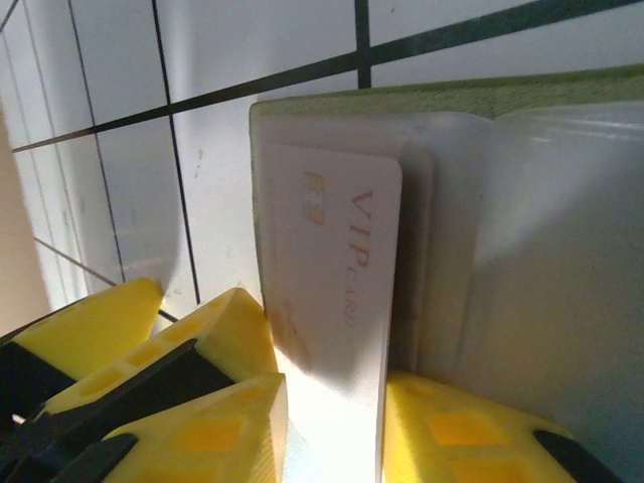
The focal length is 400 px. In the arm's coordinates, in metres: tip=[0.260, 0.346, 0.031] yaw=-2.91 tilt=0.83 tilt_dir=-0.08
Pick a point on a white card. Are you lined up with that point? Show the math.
White card: at (332, 253)
Going straight down, the gripper lands at: (351, 379)
Gap right in the image ~ -0.006 m
Gap up in the image ~ 0.031 m
Image right, in the arm's axes = (cos(yaw), sin(yaw)) = (cos(-2.91), sin(-2.91)) = (-0.973, -0.230)
Image up, in the arm's axes = (-sin(yaw), cos(yaw)) = (0.230, -0.973)
Move = gap right * image right + gap up * image up = -0.006 * (-0.973, -0.230) + 0.031 * (0.230, -0.973) = (0.013, -0.029) m
Goal = tip + move = (0.260, 0.346) + (0.013, -0.029) = (0.273, 0.317) m
Length of the move = sqrt(0.013**2 + (-0.029)**2) = 0.032 m
Lined up (within 0.02 m)? 0.032 >= 0.02, so no
